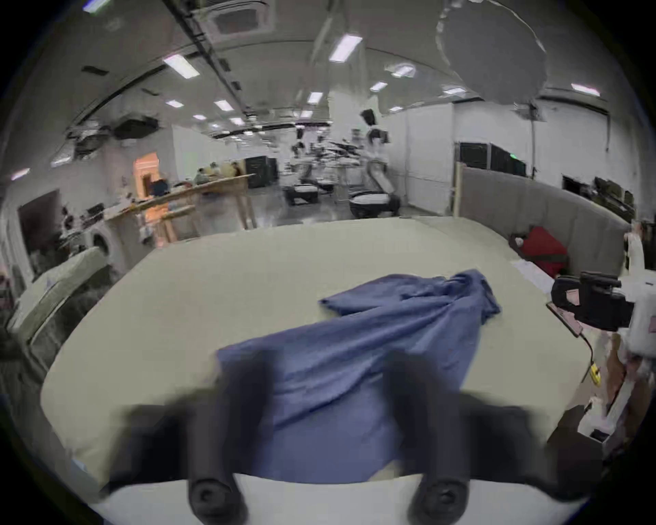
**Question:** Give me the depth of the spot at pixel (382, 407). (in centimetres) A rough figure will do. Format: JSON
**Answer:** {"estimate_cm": 22}

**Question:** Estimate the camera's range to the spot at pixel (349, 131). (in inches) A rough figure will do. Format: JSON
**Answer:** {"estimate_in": 189}

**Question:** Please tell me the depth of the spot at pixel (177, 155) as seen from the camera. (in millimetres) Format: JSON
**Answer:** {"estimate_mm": 4405}

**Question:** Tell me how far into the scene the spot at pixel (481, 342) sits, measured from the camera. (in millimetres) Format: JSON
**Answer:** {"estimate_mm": 292}

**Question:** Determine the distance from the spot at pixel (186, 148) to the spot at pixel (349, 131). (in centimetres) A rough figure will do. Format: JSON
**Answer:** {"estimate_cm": 559}

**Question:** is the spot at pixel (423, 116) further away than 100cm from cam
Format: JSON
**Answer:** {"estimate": true}

